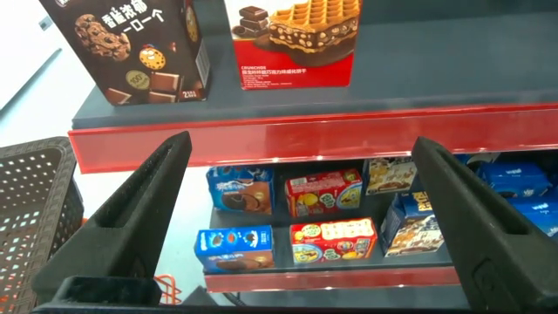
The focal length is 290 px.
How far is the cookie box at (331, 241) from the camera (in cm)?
43.8
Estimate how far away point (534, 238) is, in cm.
7.4
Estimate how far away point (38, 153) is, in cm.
30.4
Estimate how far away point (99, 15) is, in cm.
17.5
